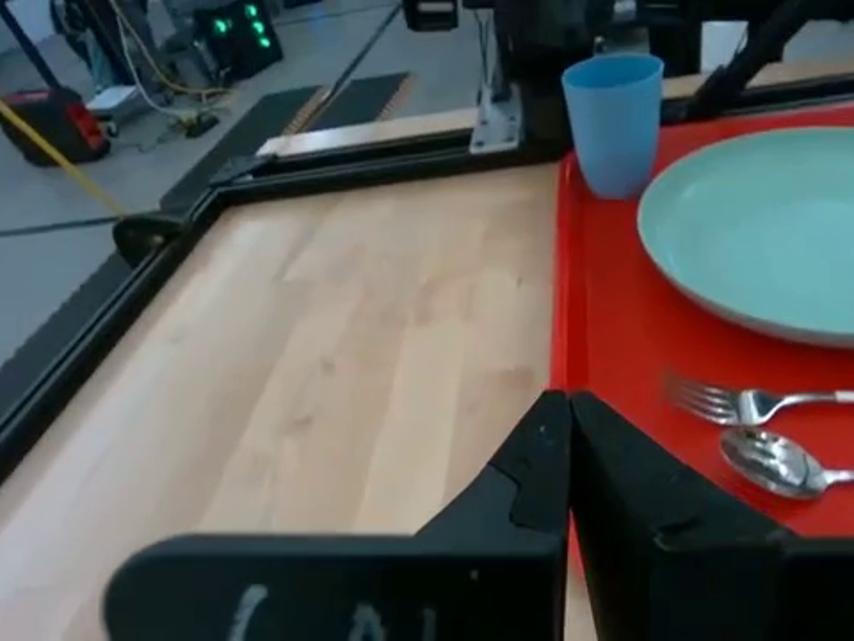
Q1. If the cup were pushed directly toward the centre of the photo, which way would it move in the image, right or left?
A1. Left

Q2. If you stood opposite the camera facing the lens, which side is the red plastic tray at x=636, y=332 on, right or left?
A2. Left

